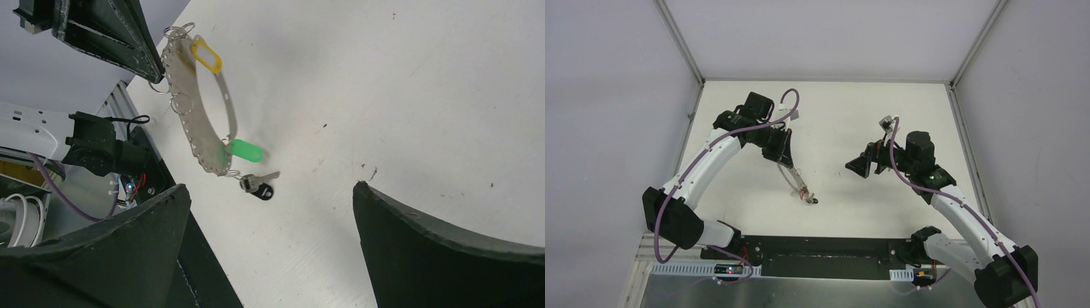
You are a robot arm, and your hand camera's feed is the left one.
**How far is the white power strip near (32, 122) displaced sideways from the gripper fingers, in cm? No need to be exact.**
35 cm left

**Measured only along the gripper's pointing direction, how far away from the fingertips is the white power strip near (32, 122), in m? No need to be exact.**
about 0.21 m

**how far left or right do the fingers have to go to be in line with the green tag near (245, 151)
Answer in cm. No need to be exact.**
4 cm left

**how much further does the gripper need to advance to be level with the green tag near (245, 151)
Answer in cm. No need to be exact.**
about 17 cm

